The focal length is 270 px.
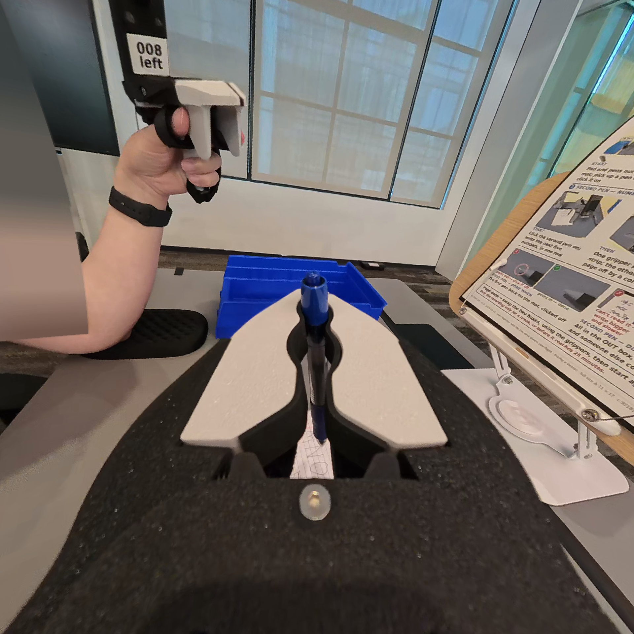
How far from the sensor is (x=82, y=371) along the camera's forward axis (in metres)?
0.379

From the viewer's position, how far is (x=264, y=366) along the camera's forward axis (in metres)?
0.083

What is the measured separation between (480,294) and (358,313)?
0.378 metres

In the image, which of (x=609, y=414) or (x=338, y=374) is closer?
(x=338, y=374)

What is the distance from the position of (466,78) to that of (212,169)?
3555mm

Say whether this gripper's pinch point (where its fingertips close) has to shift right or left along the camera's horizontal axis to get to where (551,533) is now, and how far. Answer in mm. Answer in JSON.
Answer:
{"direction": "right", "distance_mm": 44}

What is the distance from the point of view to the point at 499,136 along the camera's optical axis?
2.735 m

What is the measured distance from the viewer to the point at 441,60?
250.6cm

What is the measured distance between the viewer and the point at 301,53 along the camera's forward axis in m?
2.253

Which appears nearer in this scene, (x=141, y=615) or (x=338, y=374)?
(x=141, y=615)

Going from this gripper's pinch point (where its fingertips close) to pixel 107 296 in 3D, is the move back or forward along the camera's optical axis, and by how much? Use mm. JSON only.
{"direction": "forward", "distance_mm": 217}

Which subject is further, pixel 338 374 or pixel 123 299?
pixel 123 299

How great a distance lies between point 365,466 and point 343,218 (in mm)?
3150

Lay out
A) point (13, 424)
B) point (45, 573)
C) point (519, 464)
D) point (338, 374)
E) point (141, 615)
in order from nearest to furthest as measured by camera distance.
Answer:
point (141, 615) → point (519, 464) → point (338, 374) → point (45, 573) → point (13, 424)

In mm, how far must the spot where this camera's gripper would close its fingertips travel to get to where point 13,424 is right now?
402

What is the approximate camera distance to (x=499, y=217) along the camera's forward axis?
307.8 cm

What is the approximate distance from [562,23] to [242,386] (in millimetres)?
3870

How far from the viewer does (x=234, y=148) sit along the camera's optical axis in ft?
0.914

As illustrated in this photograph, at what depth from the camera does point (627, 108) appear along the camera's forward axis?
10.241 ft

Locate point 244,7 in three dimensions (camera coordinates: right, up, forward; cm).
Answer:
(-55.6, 236.1, 203.1)

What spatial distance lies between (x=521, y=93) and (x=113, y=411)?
383.6cm

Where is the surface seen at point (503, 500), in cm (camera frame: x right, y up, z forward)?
(3.7, -3.7, 5.3)

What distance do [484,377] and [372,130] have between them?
2.963 m

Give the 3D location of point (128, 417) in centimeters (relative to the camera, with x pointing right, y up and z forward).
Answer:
(-23.3, -12.4, 32.9)

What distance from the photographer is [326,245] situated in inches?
122.43

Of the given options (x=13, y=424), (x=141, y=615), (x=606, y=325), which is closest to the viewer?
(x=141, y=615)

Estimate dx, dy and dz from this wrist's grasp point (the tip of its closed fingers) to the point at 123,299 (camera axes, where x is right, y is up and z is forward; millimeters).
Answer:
(-269, 14, 227)
